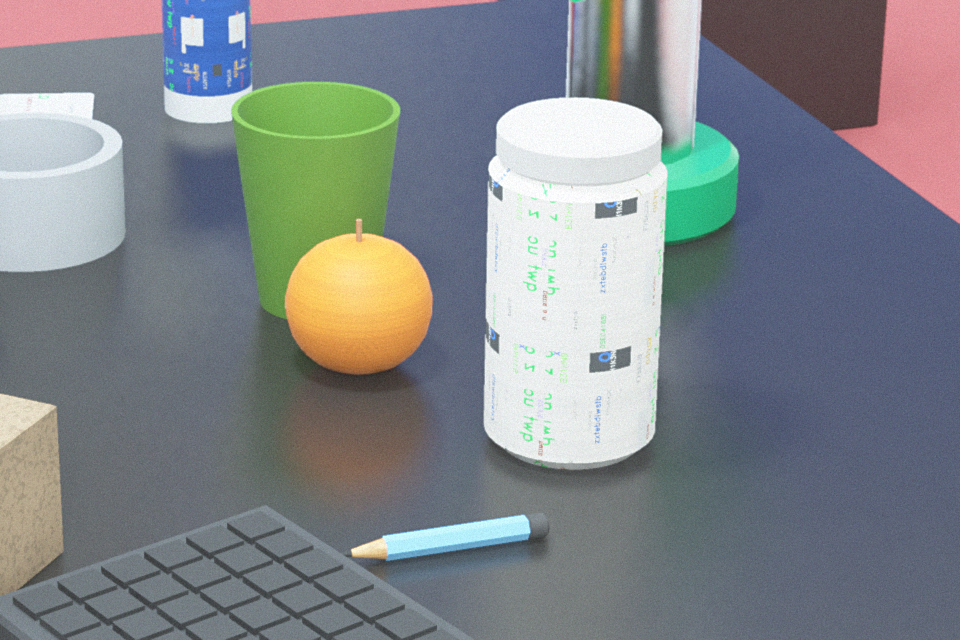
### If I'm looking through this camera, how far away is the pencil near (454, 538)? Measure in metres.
1.09

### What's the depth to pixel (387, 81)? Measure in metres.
1.61

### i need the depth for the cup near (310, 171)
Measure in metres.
1.26

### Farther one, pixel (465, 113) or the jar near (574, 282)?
pixel (465, 113)

